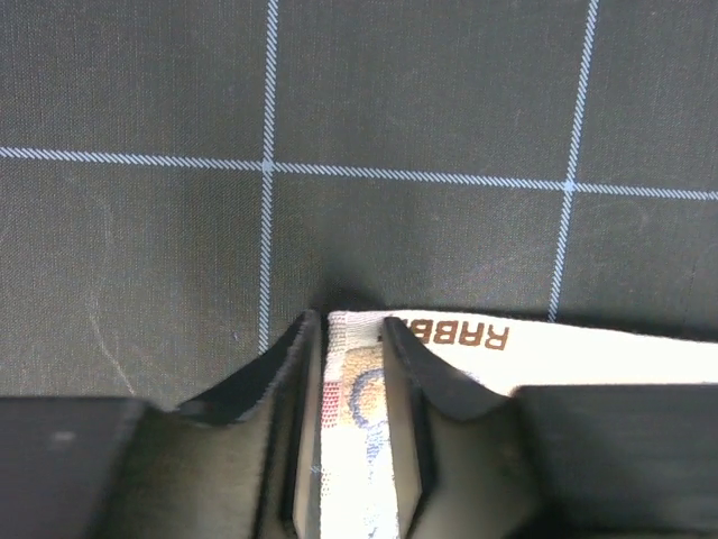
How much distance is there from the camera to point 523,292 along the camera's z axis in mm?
157

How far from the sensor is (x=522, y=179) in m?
0.150

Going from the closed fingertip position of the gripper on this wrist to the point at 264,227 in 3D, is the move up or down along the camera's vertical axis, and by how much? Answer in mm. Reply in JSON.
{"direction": "up", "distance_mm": 33}

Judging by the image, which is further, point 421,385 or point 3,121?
point 3,121

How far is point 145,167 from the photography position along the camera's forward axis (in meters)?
0.137

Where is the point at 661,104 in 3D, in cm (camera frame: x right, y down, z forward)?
(10.4, -5.7, 15.0)

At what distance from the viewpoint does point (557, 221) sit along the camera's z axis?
6.05 inches

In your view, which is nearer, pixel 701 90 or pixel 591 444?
pixel 591 444

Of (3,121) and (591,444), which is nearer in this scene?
(591,444)

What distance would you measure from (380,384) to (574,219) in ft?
0.293

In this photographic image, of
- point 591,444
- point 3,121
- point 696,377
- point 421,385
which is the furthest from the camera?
point 696,377

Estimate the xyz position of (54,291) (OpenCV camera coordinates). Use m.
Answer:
(-0.099, 0.006, 0.141)

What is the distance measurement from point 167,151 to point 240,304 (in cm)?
5.4

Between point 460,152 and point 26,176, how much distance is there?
0.450 ft

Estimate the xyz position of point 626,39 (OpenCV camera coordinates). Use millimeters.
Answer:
(89, -77, 145)

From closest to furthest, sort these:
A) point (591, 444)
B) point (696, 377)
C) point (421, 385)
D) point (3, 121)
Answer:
point (591, 444)
point (421, 385)
point (3, 121)
point (696, 377)

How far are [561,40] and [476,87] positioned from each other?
3.2cm

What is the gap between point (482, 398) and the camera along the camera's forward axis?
76mm

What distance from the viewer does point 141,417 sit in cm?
3.4

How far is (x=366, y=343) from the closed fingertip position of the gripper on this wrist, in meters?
0.008

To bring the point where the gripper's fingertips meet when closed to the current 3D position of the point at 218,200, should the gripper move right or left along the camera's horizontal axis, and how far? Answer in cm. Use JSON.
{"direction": "left", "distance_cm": 4.2}

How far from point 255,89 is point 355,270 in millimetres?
65

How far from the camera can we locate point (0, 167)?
13.3 centimetres

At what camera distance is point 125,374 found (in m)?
0.148

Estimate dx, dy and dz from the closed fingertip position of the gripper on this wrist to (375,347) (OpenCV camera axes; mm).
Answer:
(9, 8, 1)

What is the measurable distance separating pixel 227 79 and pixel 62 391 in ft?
0.383

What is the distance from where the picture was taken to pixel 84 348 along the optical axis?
0.145 metres
